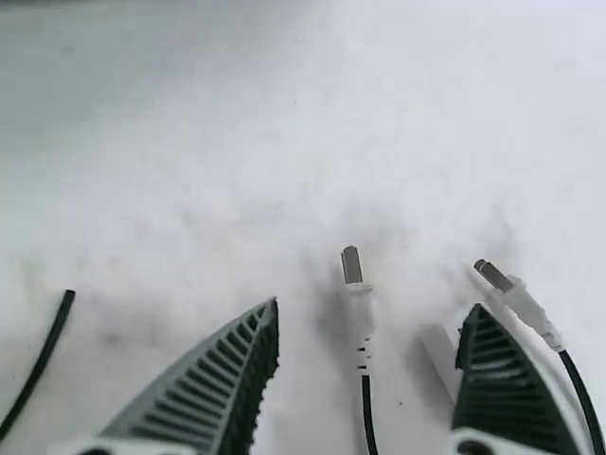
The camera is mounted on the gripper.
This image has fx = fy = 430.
**Question:** Tell me the distance between the camera and pixel [447, 393]. I need it in metres. Number only.
**Answer:** 0.190

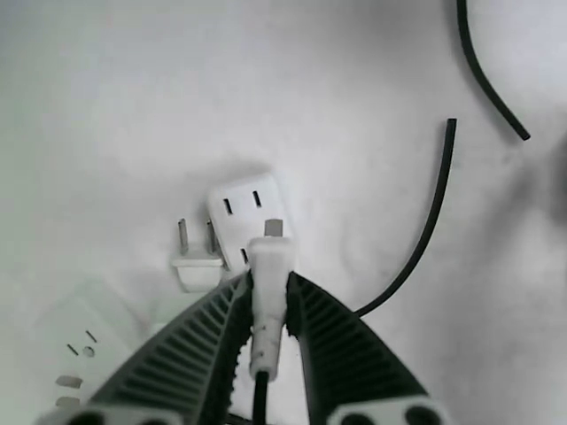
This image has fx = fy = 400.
**Question:** Tell me the distance between the camera and pixel [162, 274]. I need it in metres. Number only.
**Answer:** 0.183

